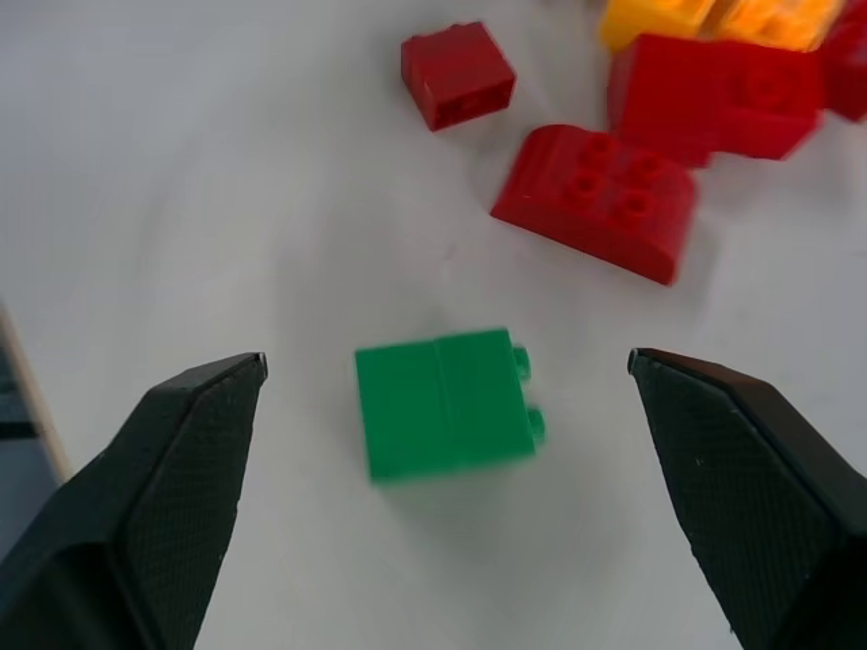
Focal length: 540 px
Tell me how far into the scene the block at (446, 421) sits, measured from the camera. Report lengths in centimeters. I'd say 12.1 cm.
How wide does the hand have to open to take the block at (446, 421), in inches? 1.5 in
